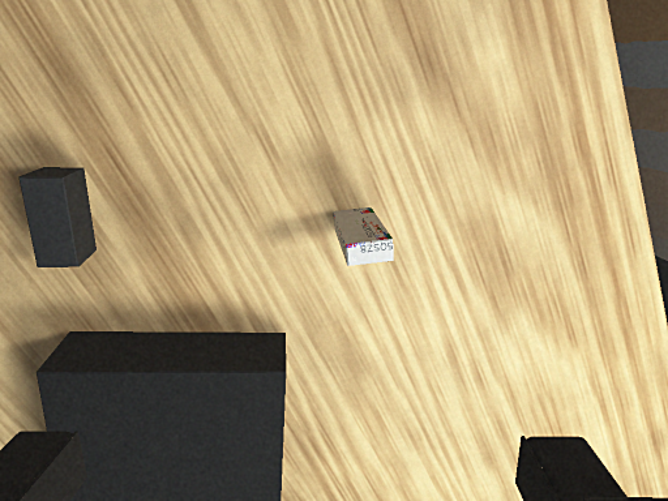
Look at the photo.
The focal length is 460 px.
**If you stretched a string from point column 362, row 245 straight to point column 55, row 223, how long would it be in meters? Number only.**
0.18

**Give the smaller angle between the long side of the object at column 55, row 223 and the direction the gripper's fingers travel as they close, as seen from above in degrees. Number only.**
87

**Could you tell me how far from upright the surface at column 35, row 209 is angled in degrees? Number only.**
90

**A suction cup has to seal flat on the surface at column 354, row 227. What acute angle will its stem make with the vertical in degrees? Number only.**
90

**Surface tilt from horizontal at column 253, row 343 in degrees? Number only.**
90

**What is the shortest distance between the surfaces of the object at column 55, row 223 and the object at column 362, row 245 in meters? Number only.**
0.16

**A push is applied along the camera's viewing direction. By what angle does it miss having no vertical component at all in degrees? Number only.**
68

